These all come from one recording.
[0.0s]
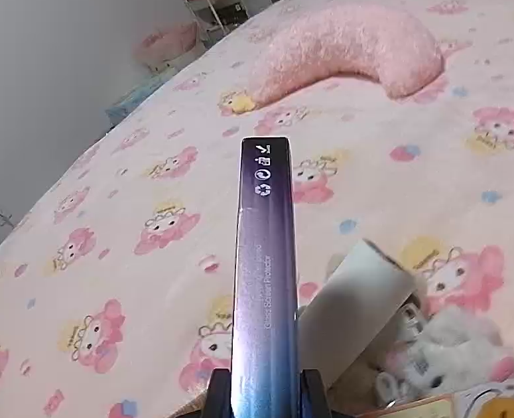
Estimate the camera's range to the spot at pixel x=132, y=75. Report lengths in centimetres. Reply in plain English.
201.1 centimeters, roughly.

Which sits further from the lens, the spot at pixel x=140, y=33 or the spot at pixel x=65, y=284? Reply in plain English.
The spot at pixel x=140, y=33 is the farther one.

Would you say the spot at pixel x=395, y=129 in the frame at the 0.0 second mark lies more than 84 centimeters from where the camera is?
No.

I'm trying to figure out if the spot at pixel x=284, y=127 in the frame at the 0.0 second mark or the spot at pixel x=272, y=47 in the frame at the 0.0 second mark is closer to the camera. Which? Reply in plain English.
The spot at pixel x=284, y=127 in the frame at the 0.0 second mark is closer to the camera.

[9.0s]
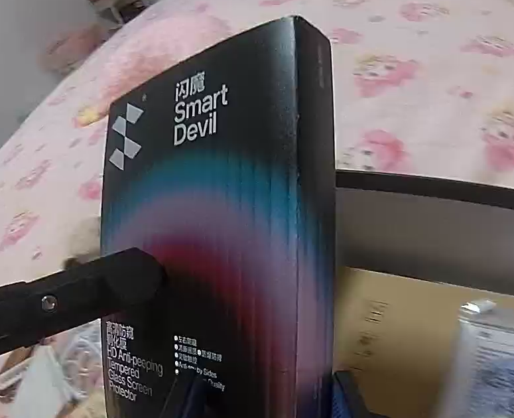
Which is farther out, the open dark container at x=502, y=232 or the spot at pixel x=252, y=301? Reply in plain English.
The open dark container at x=502, y=232 is more distant.

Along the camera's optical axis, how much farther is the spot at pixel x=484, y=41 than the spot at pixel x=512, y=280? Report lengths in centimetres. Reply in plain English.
Close to 21.2 centimeters.

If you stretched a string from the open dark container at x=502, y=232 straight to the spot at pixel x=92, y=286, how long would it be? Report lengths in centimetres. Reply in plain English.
~25.0 centimeters

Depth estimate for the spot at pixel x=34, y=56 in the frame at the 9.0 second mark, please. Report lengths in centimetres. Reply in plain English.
Maybe 191.1 centimeters.

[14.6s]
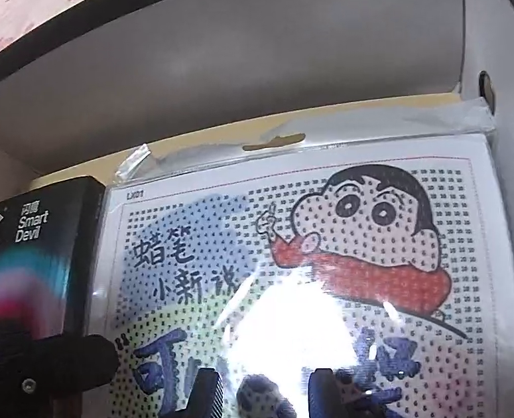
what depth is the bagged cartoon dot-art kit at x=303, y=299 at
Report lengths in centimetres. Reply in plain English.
Estimated at 12.9 centimeters.

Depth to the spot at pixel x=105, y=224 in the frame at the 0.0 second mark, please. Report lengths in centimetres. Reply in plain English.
Approximately 54.3 centimeters.

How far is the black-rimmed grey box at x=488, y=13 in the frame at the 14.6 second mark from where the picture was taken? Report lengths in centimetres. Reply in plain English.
About 11.4 centimeters.

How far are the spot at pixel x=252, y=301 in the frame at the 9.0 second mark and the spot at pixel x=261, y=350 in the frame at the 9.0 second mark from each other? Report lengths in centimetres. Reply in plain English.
roughly 1.3 centimeters

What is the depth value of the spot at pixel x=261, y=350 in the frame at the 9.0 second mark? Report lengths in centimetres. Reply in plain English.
Close to 10.1 centimeters.

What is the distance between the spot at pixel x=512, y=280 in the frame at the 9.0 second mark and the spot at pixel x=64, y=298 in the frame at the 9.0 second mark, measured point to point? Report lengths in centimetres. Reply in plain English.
Straight line: 29.2 centimeters.

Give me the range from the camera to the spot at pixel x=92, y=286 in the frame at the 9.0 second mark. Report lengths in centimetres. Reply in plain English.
It's 9.9 centimeters away.

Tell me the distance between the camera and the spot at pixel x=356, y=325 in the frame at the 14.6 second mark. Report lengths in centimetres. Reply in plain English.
Depth: 11.9 centimeters.

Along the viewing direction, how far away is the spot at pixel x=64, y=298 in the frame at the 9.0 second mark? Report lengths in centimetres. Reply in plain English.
9.1 centimeters, roughly.

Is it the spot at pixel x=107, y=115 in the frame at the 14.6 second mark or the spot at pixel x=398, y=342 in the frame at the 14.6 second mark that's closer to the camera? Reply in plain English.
That would be the spot at pixel x=398, y=342 in the frame at the 14.6 second mark.

